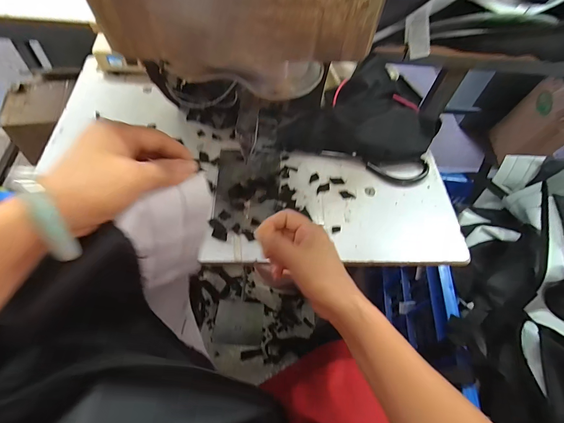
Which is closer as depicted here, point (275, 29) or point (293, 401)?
point (275, 29)

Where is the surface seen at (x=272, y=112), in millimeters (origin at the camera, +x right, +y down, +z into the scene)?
(-17, -173, 562)

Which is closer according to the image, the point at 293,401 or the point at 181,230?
the point at 181,230

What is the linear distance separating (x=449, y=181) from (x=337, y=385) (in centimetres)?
53.4

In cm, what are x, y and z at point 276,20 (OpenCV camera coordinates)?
(-0.4, -14.6, 24.4)

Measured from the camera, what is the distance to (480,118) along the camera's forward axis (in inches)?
57.10

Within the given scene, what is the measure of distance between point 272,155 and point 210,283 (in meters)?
0.706

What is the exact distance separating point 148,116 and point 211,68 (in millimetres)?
288

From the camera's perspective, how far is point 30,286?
0.235 m

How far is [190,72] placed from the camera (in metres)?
0.306

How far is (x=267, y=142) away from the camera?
0.513 meters

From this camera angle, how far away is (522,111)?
124.4cm

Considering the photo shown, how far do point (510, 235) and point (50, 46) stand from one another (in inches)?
57.79

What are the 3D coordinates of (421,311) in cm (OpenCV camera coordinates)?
(32.3, 23.1, 74.0)

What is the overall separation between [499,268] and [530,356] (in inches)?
6.09

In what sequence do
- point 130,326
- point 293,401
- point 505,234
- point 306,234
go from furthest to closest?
point 505,234
point 293,401
point 130,326
point 306,234

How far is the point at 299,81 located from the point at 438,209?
0.293 m

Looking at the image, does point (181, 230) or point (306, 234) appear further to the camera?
point (306, 234)

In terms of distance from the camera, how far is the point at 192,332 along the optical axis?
21.44 inches

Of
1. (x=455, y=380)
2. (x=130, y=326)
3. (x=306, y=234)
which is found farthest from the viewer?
(x=455, y=380)

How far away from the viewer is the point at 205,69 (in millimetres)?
295

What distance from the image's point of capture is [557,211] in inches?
22.95

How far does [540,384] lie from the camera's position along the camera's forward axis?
0.487 meters
